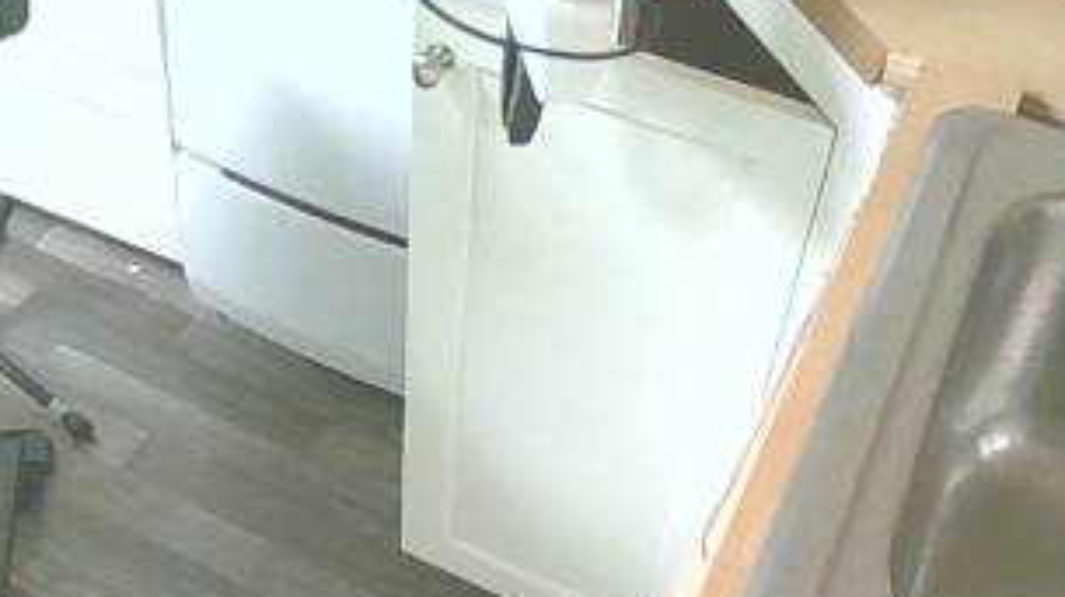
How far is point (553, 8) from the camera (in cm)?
81.8
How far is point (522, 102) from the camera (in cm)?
95.4
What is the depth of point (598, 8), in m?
0.823
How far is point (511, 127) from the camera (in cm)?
97.1
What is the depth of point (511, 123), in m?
0.969
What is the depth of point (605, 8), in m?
0.824
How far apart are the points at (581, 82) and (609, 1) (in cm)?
5.3
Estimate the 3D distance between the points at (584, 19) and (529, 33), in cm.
6.2
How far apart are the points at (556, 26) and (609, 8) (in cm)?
3.4
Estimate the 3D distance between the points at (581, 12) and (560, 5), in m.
0.014
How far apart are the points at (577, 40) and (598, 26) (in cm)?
1.5
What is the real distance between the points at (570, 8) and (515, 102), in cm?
14.5
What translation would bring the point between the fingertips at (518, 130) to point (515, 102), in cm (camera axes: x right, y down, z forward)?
-0.5, -1.9, -3.7
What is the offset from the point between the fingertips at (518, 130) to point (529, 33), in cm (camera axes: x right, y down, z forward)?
0.0, -6.1, -11.4
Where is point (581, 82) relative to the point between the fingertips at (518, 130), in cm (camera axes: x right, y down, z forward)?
3.0, -2.8, -14.6
